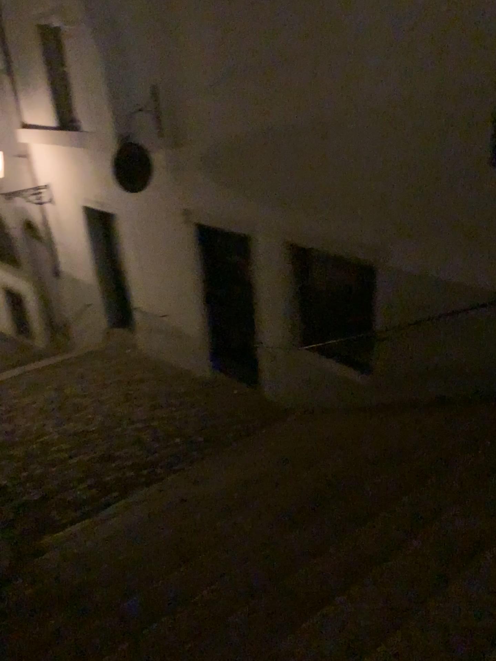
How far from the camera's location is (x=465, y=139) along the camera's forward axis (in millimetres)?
3885

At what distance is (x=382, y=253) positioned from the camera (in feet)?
15.9

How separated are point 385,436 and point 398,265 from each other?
1.45 metres

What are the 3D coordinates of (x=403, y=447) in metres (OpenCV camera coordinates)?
(1.10, 0.87, 3.87)

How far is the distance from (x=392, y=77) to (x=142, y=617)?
3.94m

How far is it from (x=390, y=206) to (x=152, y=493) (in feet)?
10.7

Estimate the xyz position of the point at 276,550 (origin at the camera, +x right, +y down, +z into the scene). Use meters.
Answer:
(0.15, 1.19, 2.89)

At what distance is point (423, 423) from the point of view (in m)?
4.32

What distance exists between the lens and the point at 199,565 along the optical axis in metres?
3.06

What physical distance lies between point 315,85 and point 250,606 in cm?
414

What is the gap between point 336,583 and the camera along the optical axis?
2.34m

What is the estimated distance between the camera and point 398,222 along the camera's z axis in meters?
4.56

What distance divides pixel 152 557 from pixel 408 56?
12.7ft

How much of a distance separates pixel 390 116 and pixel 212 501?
128 inches

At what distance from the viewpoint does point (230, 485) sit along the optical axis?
437 cm

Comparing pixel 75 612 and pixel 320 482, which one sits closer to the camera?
pixel 75 612

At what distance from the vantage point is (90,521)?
4.73 meters

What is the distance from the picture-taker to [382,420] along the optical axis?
15.7 ft

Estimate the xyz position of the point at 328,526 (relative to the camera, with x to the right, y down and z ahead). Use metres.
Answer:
(0.44, 1.09, 2.95)
